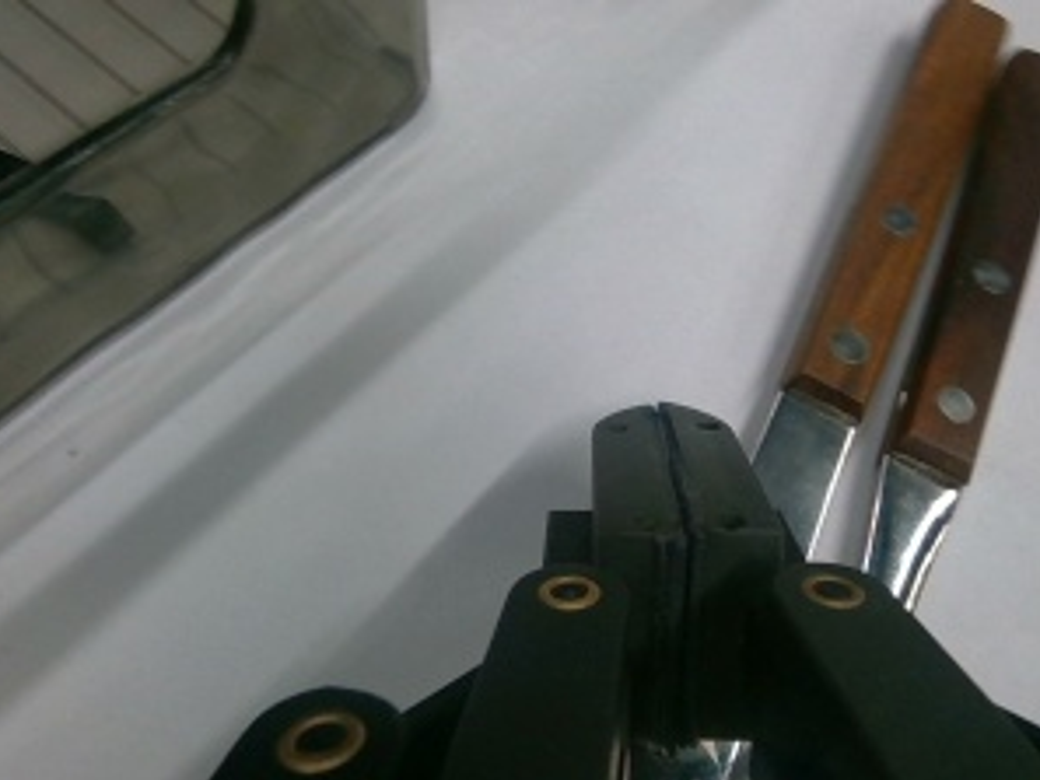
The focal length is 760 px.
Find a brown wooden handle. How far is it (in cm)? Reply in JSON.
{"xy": [870, 274], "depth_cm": 12.0}
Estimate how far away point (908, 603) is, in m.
0.108
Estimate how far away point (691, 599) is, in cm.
7.4
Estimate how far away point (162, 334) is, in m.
0.113
